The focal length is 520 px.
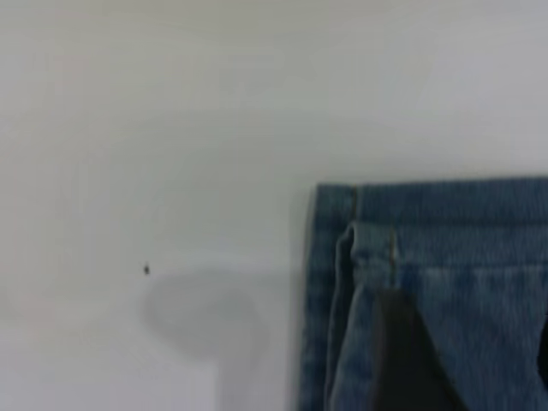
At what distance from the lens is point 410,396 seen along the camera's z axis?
84mm

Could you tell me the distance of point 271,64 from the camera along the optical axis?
0.173 m

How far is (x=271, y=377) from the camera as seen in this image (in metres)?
0.177

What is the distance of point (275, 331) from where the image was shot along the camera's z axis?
176mm

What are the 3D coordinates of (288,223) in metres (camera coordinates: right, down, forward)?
(0.003, 0.004, 0.175)

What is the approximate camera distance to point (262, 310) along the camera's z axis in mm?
176

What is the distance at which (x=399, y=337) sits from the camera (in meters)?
0.103

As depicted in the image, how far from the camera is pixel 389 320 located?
111mm

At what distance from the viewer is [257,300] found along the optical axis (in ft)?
0.577

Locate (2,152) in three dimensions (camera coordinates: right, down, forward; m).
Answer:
(-0.092, -0.019, 0.175)

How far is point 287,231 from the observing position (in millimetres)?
175
